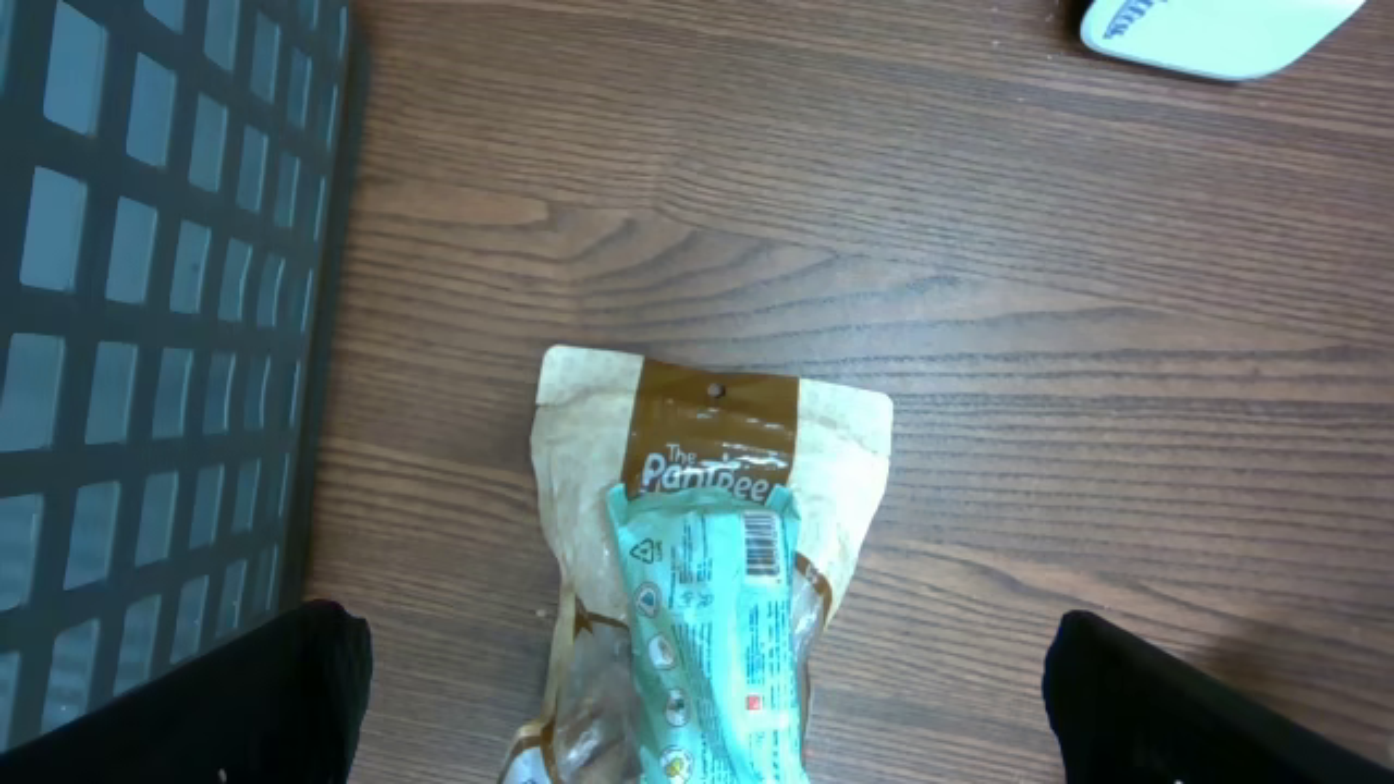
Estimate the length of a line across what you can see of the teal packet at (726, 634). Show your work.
Real span ≈ 6.0 cm
Edges: (632, 637), (791, 632)
Span in the image = √((791 - 632)² + (637 - 632)²) = 159 px
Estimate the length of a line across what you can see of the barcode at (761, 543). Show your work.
Real span ≈ 2.5 cm
Edges: (761, 510), (761, 576)
Span in the image = 576 - 510 = 66 px
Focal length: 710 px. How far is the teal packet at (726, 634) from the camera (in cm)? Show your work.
Distance = focal length × real span / span in the image = 710 × 6.0 / 159 = 26.8 cm
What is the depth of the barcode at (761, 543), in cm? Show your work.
Distance = focal length × real span / span in the image = 710 × 2.5 / 66 = 26.9 cm
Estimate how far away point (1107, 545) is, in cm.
31.2
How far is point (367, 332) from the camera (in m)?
0.319
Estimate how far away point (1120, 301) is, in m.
0.313
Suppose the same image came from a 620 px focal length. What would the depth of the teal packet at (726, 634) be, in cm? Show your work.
Distance = focal length × real span / span in the image = 620 × 6.0 / 159 = 23.4 cm
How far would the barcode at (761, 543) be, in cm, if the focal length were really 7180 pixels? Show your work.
Distance = focal length × real span / span in the image = 7180 × 2.5 / 66 = 272.0 cm
